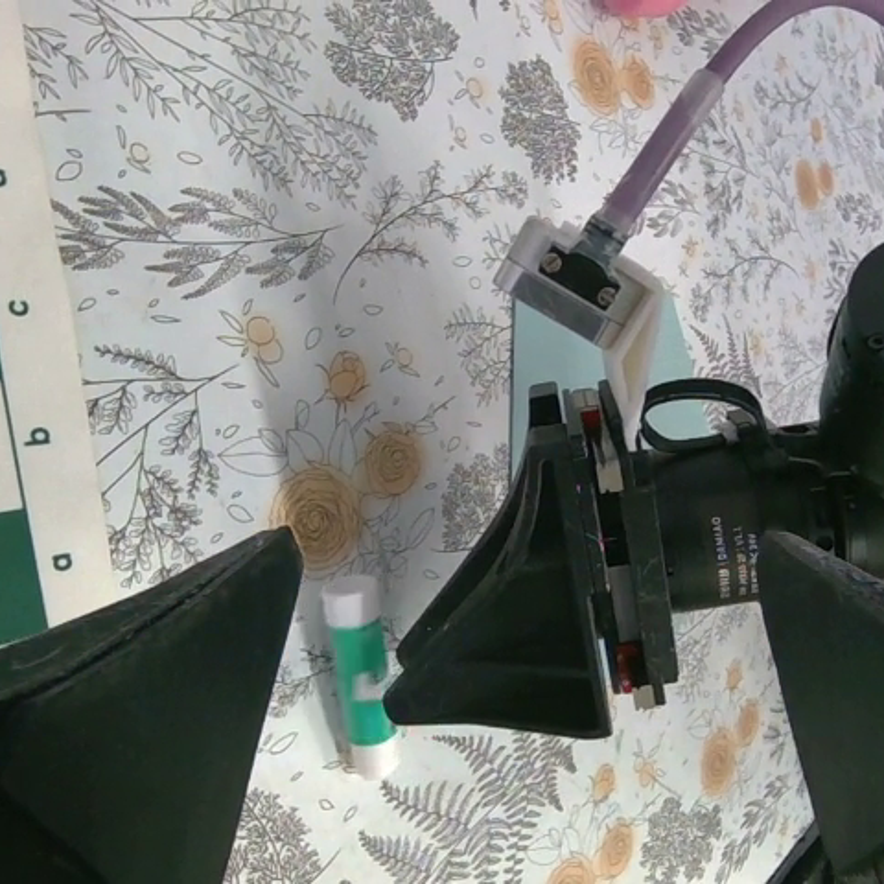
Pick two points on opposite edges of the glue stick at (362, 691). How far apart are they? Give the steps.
Physical size ≈ 7.8 cm
Opposite edges: (349, 577), (373, 777)
Size in the image = √((373 - 349)² + (777 - 577)²) = 201 px
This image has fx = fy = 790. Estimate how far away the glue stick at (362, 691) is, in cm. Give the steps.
Depth = focal length × physical size / size in the image = 790 × 7.8 / 201 = 30.7 cm
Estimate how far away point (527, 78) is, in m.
0.392
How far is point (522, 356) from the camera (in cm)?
38.0
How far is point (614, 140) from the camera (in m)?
0.442
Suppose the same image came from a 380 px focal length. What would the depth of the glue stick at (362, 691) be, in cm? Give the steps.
Depth = focal length × physical size / size in the image = 380 × 7.8 / 201 = 14.7 cm
